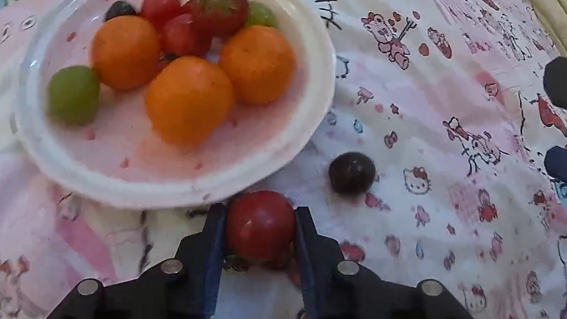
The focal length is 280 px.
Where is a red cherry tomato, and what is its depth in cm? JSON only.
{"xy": [260, 227], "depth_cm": 10.5}
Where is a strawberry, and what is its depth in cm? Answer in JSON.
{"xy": [223, 7], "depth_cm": 13.8}
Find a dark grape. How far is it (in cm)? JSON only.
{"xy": [121, 10], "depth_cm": 15.4}
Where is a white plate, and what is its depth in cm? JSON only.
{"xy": [303, 123], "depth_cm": 13.8}
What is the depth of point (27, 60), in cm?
12.5
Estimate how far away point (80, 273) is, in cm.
10.2
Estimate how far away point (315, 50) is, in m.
0.165
